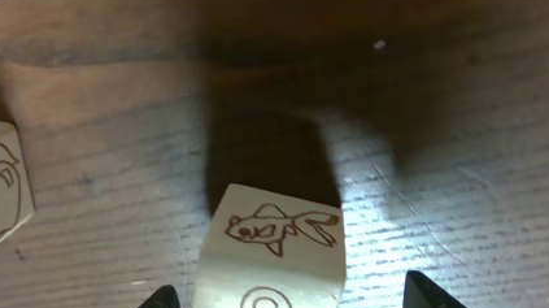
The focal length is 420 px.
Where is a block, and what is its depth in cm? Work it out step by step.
Pixel: (271, 277)
Endpoints: (199, 263), (338, 296)
Span in the image = sqrt((338 - 199)^2 + (296 - 263)^2) = 143 px
Real span: about 3.1 cm
Distance = focal length * real span / span in the image = 420 * 3.1 / 143 = 9.1 cm
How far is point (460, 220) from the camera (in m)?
0.108
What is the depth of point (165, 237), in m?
0.120
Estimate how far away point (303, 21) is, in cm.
9.3
